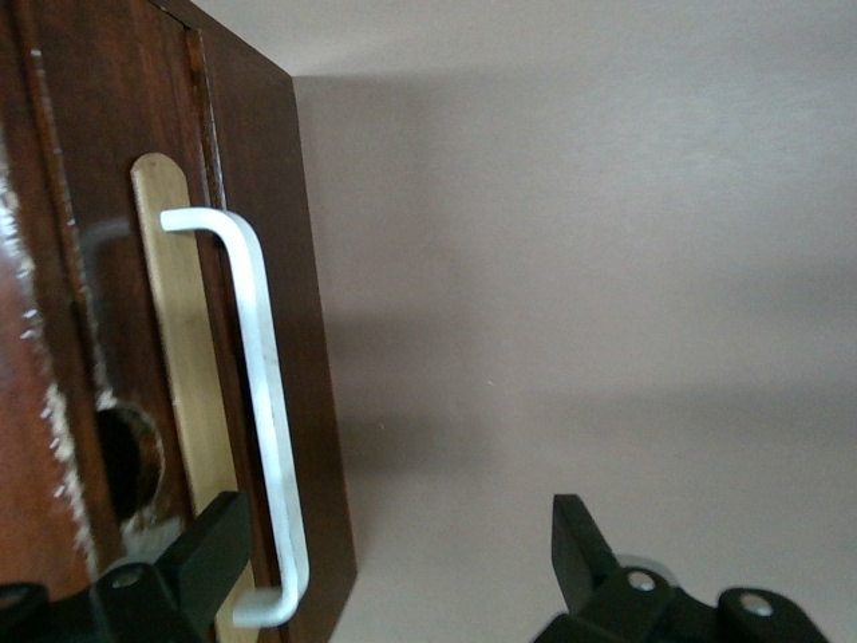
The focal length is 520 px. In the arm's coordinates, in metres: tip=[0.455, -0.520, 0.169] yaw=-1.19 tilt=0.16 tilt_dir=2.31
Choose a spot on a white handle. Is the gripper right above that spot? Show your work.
White handle: at (261, 402)
Going straight down, the gripper lands at: (457, 382)
Error right in the image: about -0.056 m
Error up in the image: about 0.032 m (measured parallel to the ground, though from here the point appears below the landing spot)
Image right, in the arm's axes = (cos(yaw), sin(yaw)) = (cos(-1.19), sin(-1.19)) = (0.372, -0.928)
Image up, in the arm's axes = (-sin(yaw), cos(yaw)) = (0.928, 0.372)
Move = error right * image right + error up * image up = -0.056 * (0.372, -0.928) + 0.032 * (0.928, 0.372) = (0.009, 0.064) m
Target = tip + move = (0.455, -0.520) + (0.009, 0.064) = (0.464, -0.456) m
Length of the move = sqrt(0.009^2 + 0.064^2) = 0.065 m
Lined up (within 0.02 m)? 0.065 >= 0.02, so no
